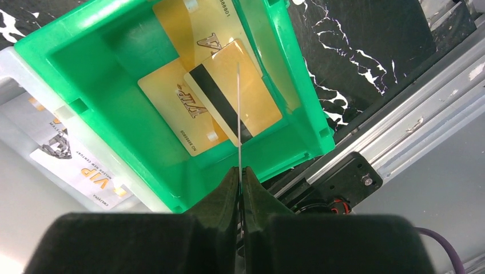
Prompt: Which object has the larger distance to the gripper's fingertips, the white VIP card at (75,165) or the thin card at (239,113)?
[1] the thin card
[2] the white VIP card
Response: [2] the white VIP card

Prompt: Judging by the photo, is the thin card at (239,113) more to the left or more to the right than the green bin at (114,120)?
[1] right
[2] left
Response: [1] right

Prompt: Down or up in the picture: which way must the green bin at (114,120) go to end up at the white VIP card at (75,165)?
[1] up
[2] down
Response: [2] down

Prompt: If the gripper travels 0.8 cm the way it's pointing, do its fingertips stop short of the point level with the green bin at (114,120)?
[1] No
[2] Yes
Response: [2] Yes

